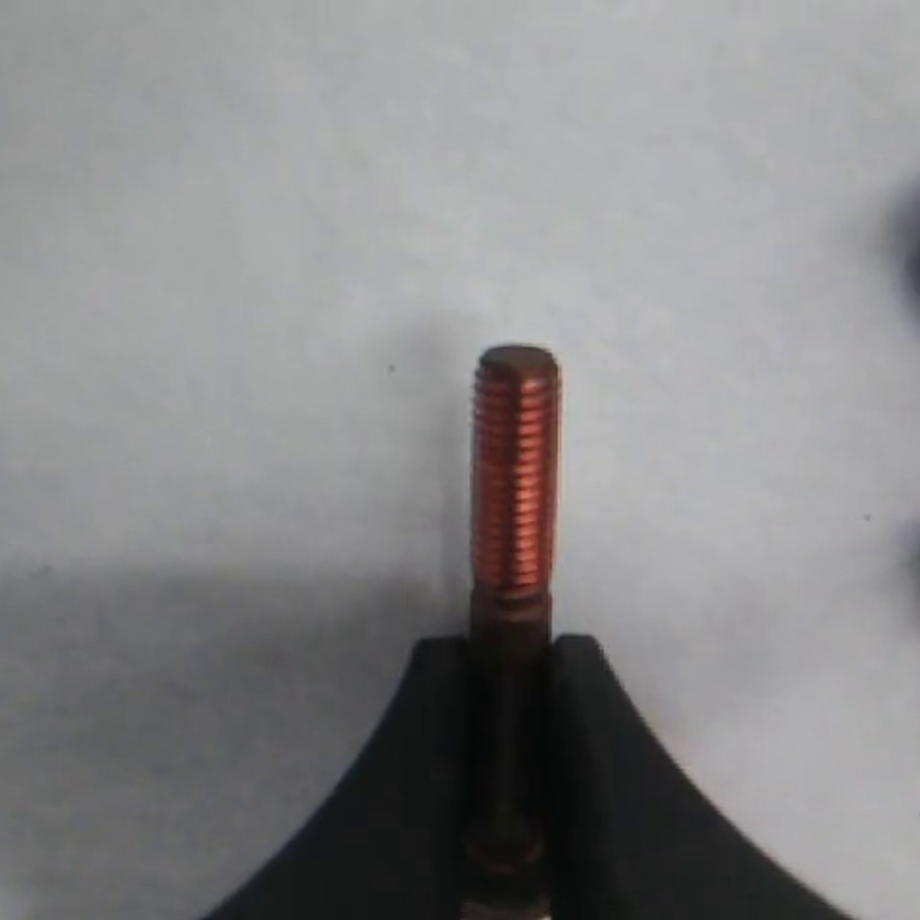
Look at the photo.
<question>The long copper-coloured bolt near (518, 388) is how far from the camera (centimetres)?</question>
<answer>Depth: 9.5 centimetres.</answer>
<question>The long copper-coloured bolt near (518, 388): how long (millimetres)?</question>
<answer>62 millimetres.</answer>
